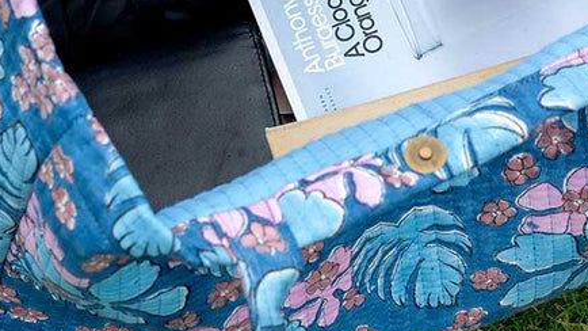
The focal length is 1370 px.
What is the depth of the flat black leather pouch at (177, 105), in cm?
106.3
